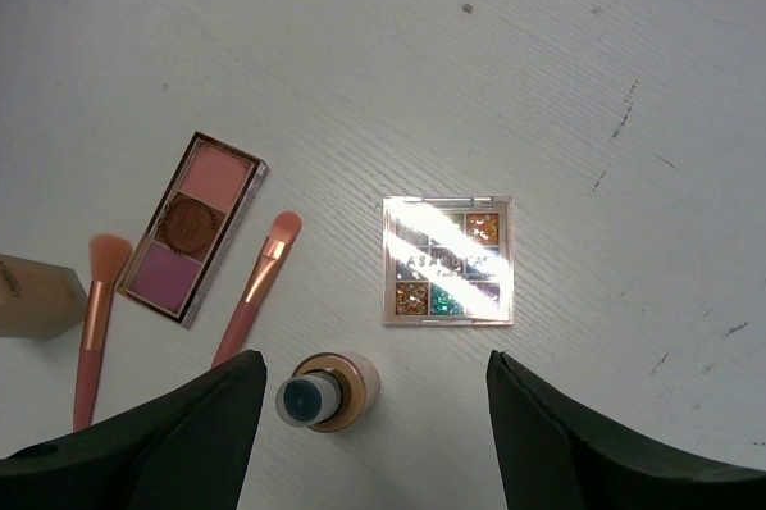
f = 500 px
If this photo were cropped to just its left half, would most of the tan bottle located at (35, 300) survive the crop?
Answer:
yes
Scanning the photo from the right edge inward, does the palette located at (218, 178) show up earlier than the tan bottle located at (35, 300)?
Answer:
yes
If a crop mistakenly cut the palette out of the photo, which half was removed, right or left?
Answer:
left
